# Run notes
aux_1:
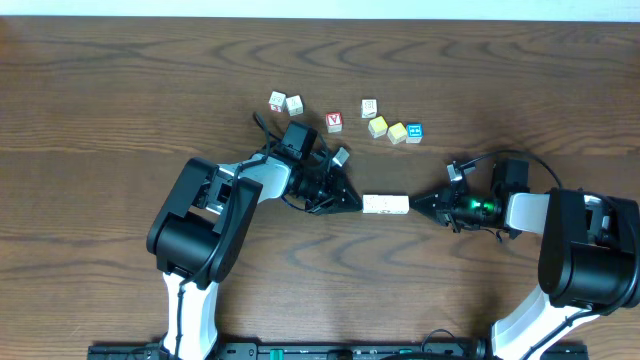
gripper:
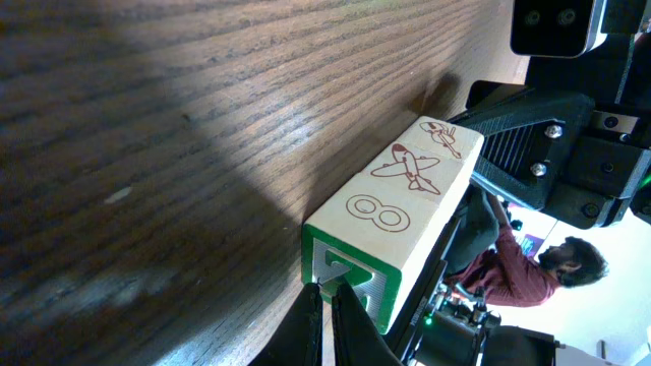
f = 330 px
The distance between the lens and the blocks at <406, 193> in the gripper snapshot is 0.106 m.
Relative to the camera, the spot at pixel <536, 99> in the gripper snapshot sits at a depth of 0.160 m.
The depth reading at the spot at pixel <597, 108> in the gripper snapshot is 0.174 m.
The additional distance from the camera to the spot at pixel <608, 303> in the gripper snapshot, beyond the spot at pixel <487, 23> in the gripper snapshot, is 2.380 m.
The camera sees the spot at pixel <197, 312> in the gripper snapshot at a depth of 0.066 m.
